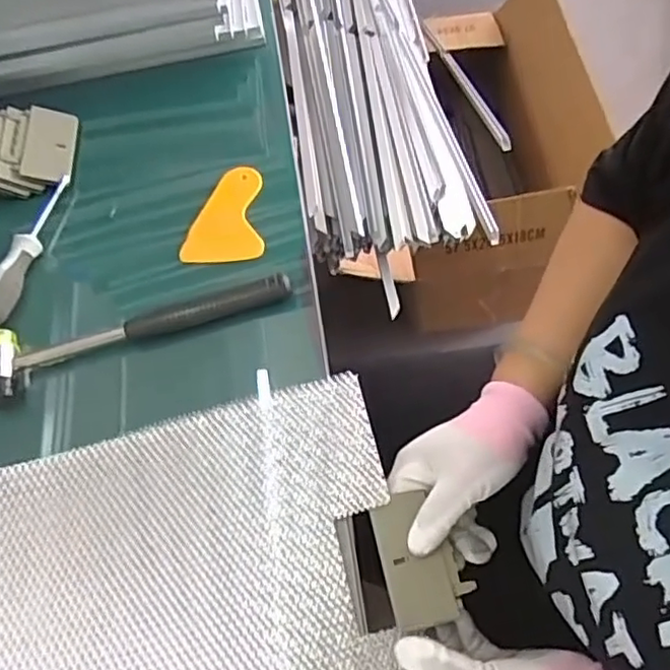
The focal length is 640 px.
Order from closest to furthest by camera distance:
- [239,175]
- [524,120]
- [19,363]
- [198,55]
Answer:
[19,363]
[239,175]
[198,55]
[524,120]

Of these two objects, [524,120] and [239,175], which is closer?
[239,175]

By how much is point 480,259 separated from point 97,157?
521 millimetres

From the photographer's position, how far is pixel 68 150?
63.1 centimetres

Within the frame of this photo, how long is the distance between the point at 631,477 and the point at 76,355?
41.5 cm

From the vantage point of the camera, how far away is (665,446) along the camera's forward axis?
0.29 meters

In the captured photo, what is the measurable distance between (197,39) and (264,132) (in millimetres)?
141

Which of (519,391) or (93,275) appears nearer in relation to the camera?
(519,391)

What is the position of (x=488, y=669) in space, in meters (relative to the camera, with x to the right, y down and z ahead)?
(0.093, 0.197, 0.371)

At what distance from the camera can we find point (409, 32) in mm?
860

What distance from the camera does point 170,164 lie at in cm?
76.7

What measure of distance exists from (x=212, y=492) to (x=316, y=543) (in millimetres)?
83

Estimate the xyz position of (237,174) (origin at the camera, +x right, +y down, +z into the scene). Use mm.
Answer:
(-85, -147, 586)

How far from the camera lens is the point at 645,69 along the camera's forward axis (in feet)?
6.36

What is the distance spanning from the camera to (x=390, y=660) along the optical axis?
1.313 ft

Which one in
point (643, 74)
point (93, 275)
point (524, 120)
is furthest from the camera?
point (643, 74)

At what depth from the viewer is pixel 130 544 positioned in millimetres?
449

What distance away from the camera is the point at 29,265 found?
0.57 m

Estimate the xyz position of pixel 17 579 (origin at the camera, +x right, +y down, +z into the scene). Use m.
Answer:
(-0.209, 0.162, 0.447)

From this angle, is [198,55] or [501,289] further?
[501,289]

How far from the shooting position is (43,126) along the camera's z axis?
24.65 inches

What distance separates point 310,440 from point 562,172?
0.99 meters

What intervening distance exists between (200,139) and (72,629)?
52.0 cm
